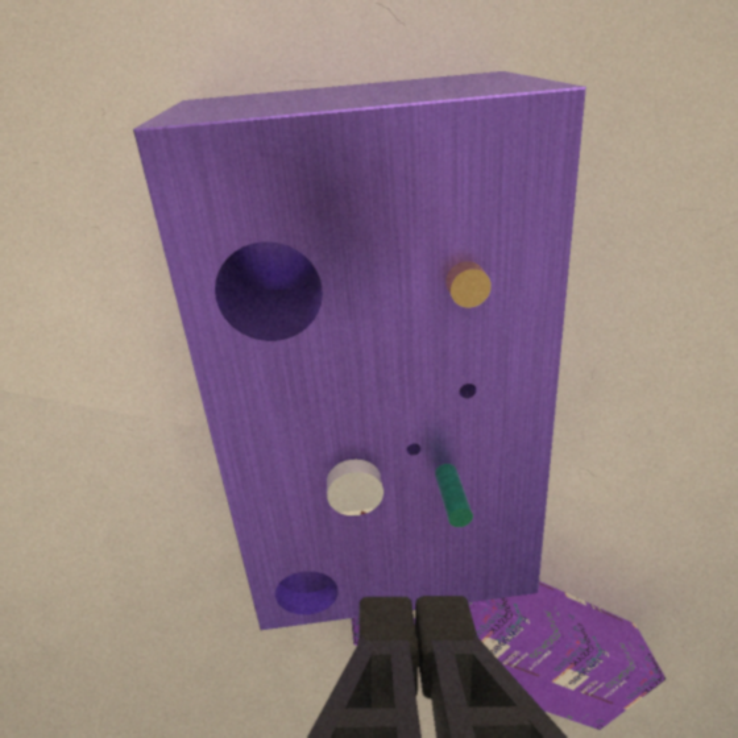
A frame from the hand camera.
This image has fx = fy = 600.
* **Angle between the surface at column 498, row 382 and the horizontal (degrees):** 0
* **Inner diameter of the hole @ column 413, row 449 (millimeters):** 5
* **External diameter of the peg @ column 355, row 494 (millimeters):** 19
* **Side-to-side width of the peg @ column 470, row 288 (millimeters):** 12
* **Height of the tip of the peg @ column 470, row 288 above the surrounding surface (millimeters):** 7
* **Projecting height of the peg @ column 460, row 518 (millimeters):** 23
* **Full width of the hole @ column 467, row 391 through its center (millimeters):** 6
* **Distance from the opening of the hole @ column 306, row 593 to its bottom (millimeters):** 11
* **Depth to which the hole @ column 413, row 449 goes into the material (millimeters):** 6
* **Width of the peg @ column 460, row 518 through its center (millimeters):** 8
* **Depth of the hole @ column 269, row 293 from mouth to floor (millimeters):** 41
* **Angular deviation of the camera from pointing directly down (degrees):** 30
